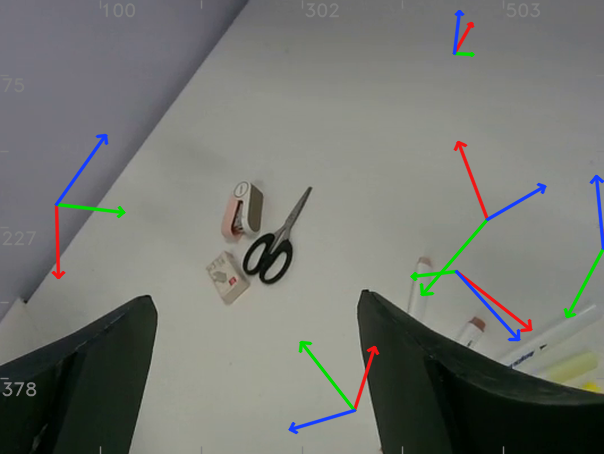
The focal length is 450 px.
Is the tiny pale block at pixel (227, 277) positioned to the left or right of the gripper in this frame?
Left.

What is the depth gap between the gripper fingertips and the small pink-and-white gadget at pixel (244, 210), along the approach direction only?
0.275 m.

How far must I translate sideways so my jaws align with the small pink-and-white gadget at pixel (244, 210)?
Left by 0.025 m.

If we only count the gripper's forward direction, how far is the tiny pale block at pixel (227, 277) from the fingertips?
0.211 m.

